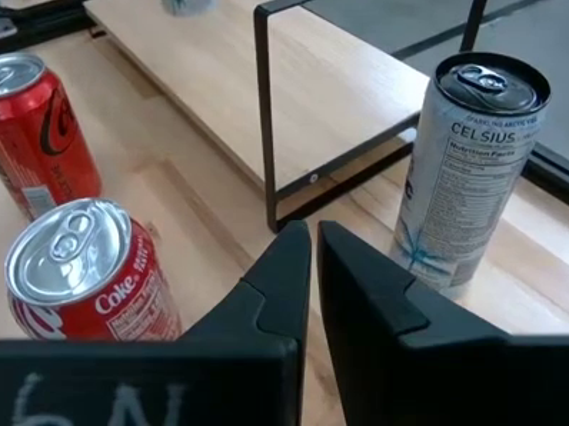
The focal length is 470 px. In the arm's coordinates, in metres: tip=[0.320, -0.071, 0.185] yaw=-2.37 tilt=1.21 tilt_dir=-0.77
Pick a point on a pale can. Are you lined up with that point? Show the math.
Pale can: at (489, 92)
Going straight down, the gripper lands: below the image
Gap right in the image ≈ 0.087 m
Gap up in the image ≈ 0.116 m
Image right, in the arm's axes = (cos(yaw), sin(yaw)) = (cos(-2.37), sin(-2.37)) = (-0.717, -0.697)
Image up, in the arm's axes = (-sin(yaw), cos(yaw)) = (0.697, -0.717)
Move = gap right * image right + gap up * image up = 0.087 * (-0.717, -0.697) + 0.116 * (0.697, -0.717) = (0.018, -0.144) m
New position = tip + move = (0.320, -0.071) + (0.018, -0.144) = (0.338, -0.215) m
Length of the move = sqrt(0.018^2 + (-0.144)^2) = 0.145 m
Lined up (within 0.02 m)? 0.145 >= 0.02, so no
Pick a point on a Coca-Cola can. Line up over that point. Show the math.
Coca-Cola can: at (89, 292)
Going straight down, the gripper lands: below the image
Gap right in the image ≈ -0.090 m
Gap up in the image ≈ 0.036 m
Image right, in the arm's axes = (cos(yaw), sin(yaw)) = (cos(-2.37), sin(-2.37)) = (-0.717, -0.697)
Image up, in the arm's axes = (-sin(yaw), cos(yaw)) = (0.697, -0.717)
Move = gap right * image right + gap up * image up = -0.090 * (-0.717, -0.697) + 0.036 * (0.697, -0.717) = (0.090, 0.037) m
New position = tip + move = (0.320, -0.071) + (0.090, 0.037) = (0.410, -0.034) m
Length of the move = sqrt(0.090^2 + 0.037^2) = 0.097 m
Lined up already (within 0.02 m)? 0.097 >= 0.02, so no
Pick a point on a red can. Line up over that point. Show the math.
Red can: at (16, 109)
Going straight down, the gripper lands: below the image
Gap right in the image ≈ -0.181 m
Gap up in the image ≈ 0.175 m
Image right, in the arm's axes = (cos(yaw), sin(yaw)) = (cos(-2.37), sin(-2.37)) = (-0.717, -0.697)
Image up, in the arm's axes = (-sin(yaw), cos(yaw)) = (0.697, -0.717)
Move = gap right * image right + gap up * image up = -0.181 * (-0.717, -0.697) + 0.175 * (0.697, -0.717) = (0.252, 0.001) m
New position = tip + move = (0.320, -0.071) + (0.252, 0.001) = (0.572, -0.070) m
Length of the move = sqrt(0.252^2 + 0.001^2) = 0.252 m
Lined up already (within 0.02 m)? 0.252 >= 0.02, so no
